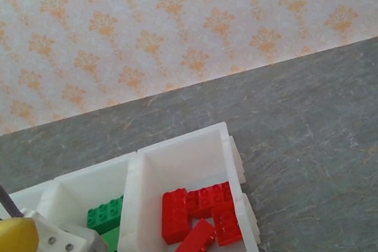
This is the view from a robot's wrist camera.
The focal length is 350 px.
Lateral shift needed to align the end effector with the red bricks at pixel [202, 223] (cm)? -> 1.2 centimetres to the left or so.
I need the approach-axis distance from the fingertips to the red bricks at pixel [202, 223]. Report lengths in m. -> Approximately 0.216 metres.
